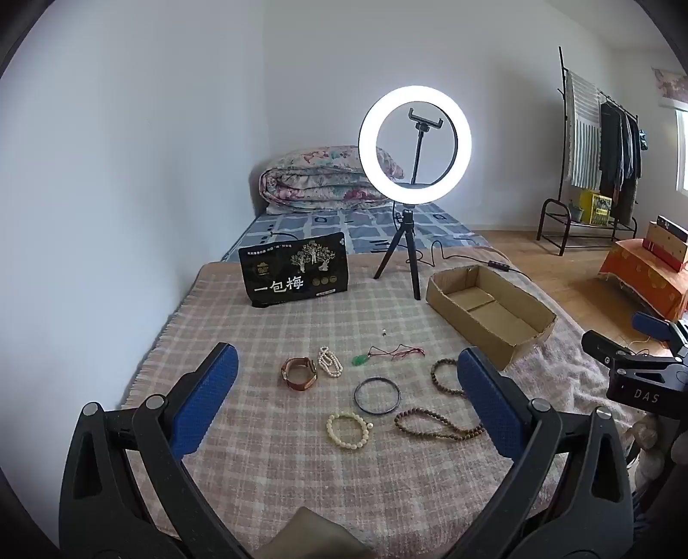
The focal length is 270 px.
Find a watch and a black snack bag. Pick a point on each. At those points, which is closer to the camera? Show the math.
Watch: at (297, 361), depth ≈ 42.1 cm
Black snack bag: at (287, 270), depth ≈ 57.4 cm
Depths: 42.1 < 57.4
Closer to the camera: watch
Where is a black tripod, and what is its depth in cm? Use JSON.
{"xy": [424, 125], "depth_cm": 45.1}
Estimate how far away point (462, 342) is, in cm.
45.3
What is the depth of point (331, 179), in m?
1.29
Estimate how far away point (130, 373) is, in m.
0.36
